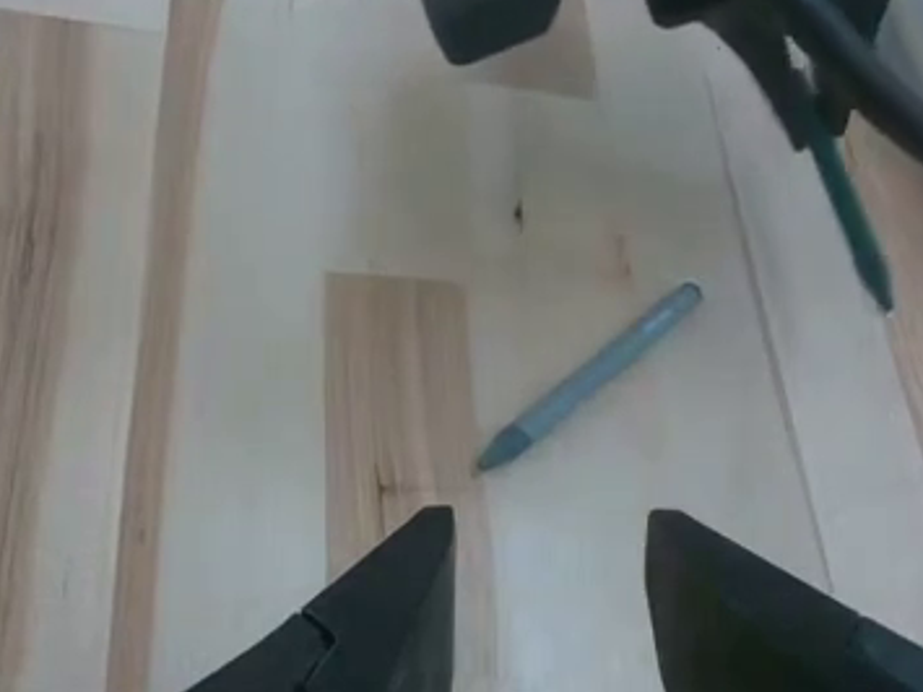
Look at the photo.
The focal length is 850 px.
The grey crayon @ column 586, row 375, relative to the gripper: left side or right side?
From what I can see, right.

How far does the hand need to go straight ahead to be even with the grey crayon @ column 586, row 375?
120mm forward.

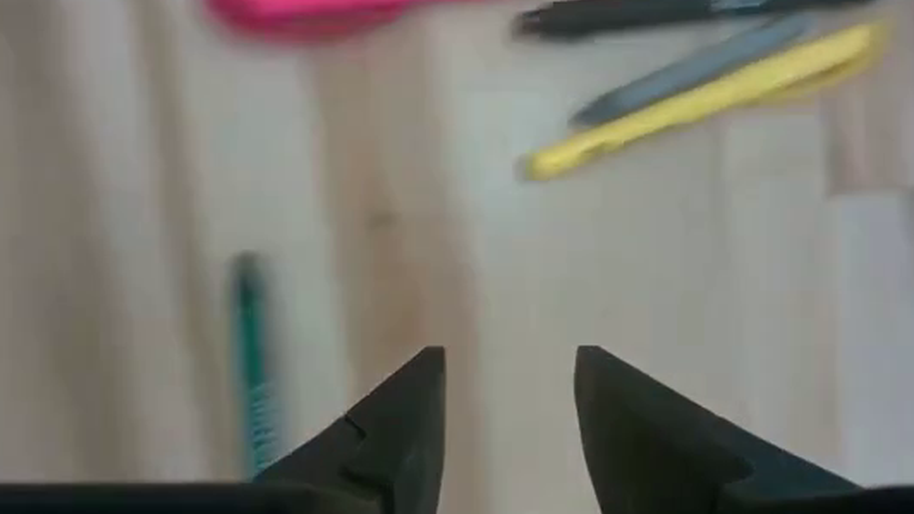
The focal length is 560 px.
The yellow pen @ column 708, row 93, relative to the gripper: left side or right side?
From what I can see, right.

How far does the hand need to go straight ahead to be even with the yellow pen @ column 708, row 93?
92mm forward.

